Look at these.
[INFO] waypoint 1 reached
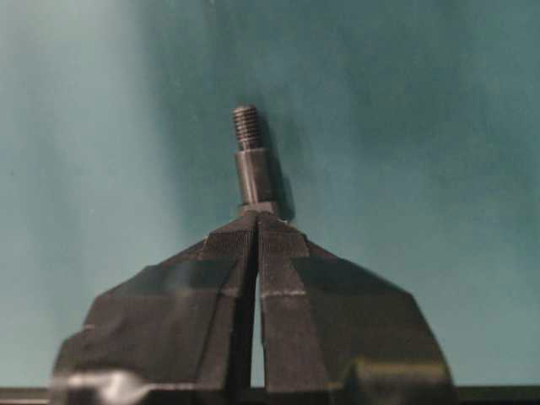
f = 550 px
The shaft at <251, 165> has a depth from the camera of 22.8cm.
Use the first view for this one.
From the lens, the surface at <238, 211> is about 23.5cm away.
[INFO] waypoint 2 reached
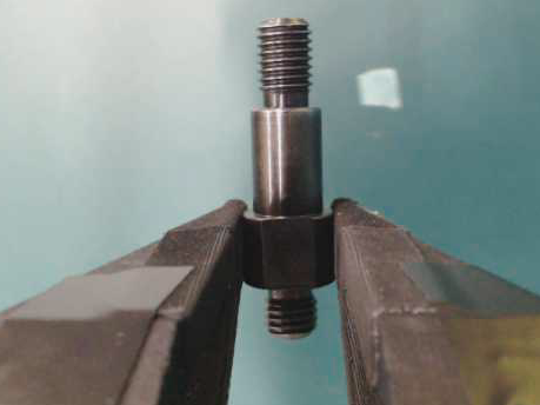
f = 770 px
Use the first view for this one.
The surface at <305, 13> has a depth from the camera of 22.7cm.
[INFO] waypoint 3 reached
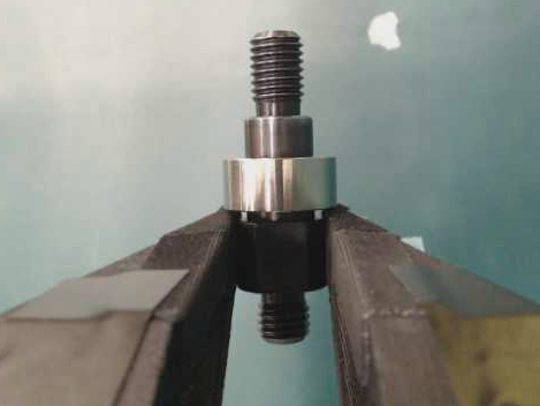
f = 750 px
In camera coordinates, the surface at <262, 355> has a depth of 23.3cm.
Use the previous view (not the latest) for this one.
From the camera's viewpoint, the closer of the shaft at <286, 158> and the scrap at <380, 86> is the shaft.
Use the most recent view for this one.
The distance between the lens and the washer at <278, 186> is 14.8cm.
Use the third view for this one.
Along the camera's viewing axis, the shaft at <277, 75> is 15.4cm out.
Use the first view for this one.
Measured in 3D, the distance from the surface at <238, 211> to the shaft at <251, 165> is 2.1cm.
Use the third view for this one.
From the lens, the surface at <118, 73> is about 28.9cm away.
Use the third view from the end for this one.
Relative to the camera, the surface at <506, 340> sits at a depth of 24.4cm.
